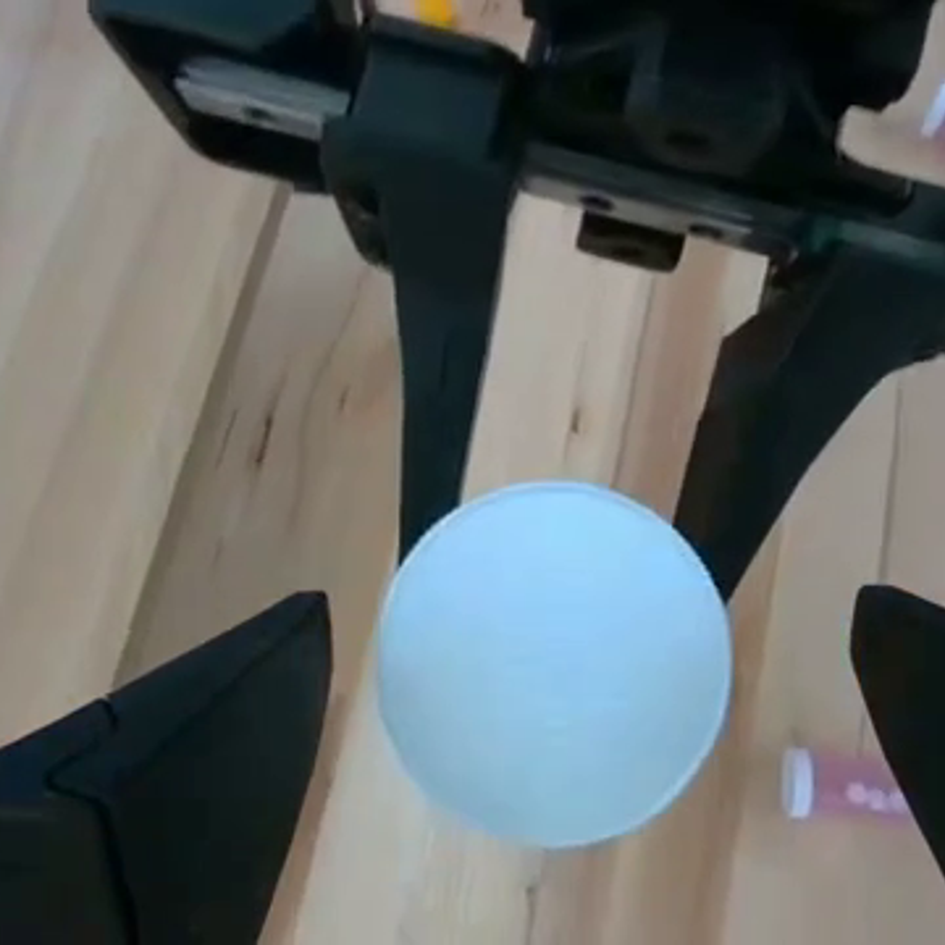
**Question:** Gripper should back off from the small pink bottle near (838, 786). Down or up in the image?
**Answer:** up

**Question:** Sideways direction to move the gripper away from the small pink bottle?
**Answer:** left

